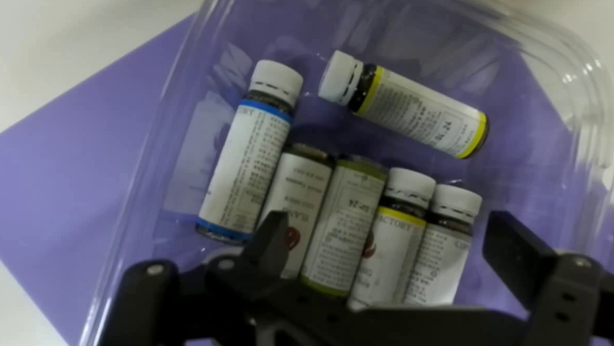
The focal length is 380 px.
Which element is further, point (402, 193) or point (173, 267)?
point (402, 193)

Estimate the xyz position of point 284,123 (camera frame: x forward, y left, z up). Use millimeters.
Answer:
(163, 10, 21)

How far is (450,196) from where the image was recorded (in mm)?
169

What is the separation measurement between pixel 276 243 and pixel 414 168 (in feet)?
0.304

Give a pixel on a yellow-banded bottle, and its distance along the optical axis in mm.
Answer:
(417, 109), 170 mm

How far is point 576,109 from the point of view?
209mm

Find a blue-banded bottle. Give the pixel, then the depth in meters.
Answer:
(244, 161), 0.157 meters

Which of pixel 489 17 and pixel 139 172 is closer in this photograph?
pixel 139 172

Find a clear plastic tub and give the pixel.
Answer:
(153, 141)

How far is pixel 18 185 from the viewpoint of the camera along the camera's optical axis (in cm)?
16.7

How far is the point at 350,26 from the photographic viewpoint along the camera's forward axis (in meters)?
0.189

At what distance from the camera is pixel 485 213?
195 mm

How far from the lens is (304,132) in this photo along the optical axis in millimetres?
182

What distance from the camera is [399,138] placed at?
18.8cm

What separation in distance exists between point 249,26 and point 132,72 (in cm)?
5.7

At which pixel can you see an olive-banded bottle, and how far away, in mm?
[345, 229], 159 mm

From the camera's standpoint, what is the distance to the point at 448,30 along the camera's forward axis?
0.198 metres

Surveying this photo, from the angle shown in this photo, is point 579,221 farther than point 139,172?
Yes

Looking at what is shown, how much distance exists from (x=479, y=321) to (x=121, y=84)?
16.7 centimetres

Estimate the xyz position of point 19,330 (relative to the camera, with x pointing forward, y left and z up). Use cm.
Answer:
(16.6, 12.3, -6.8)

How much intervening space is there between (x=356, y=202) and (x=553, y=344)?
3.75 inches
